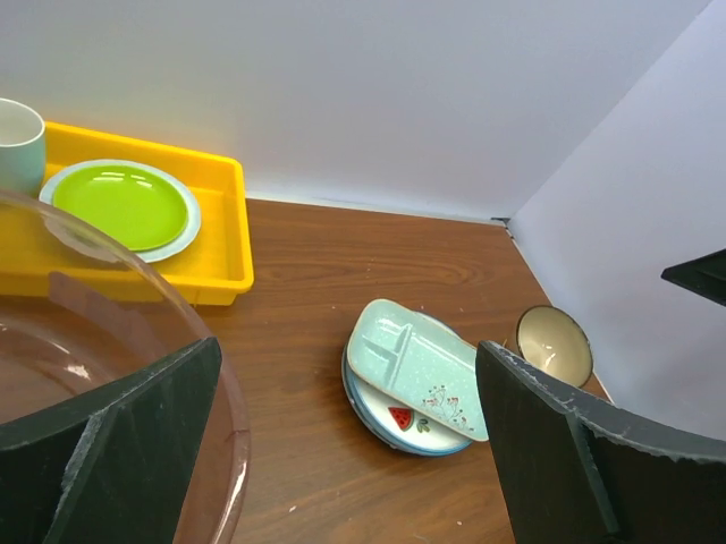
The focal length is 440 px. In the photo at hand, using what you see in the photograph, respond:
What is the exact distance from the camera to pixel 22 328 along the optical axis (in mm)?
459

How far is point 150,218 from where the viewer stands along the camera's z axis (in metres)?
0.58

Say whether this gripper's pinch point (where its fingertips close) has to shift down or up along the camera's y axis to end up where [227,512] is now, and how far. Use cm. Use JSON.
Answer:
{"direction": "down", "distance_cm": 14.0}

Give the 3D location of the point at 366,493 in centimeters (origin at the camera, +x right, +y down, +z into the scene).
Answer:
(-0.4, 25.5, 51.4)

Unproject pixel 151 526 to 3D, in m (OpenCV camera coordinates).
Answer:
(-0.050, 0.058, 0.101)

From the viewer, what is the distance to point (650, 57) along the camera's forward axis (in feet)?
2.66

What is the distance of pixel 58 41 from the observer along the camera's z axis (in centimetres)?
50.1

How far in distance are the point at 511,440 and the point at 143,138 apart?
0.67 meters

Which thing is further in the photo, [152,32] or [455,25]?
[455,25]

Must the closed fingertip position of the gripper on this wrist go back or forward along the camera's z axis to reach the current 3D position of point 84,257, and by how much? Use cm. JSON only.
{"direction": "forward", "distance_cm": 25.3}

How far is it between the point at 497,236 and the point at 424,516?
65.4 centimetres

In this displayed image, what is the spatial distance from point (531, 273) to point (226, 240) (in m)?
0.66

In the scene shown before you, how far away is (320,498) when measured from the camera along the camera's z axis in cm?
48.8

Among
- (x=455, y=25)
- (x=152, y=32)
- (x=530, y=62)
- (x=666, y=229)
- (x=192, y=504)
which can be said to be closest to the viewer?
(x=192, y=504)

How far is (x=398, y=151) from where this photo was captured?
0.80 m

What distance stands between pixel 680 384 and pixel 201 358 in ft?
2.97

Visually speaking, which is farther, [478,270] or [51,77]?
[478,270]

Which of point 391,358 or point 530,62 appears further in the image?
point 530,62

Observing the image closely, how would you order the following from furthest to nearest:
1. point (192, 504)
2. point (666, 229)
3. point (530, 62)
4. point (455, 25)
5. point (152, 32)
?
point (666, 229)
point (530, 62)
point (455, 25)
point (152, 32)
point (192, 504)

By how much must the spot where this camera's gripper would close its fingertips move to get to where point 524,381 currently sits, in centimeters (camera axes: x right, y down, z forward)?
(4.5, 0.1, -4.3)

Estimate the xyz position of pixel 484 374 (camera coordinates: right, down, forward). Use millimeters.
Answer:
(36, 31, 137)

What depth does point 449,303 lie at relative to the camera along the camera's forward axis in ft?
2.59

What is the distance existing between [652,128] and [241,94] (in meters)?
0.75

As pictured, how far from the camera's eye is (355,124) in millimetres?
723

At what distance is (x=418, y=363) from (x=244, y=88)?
0.45 metres

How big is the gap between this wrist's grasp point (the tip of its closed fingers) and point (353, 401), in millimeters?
413

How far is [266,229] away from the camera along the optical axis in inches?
27.68
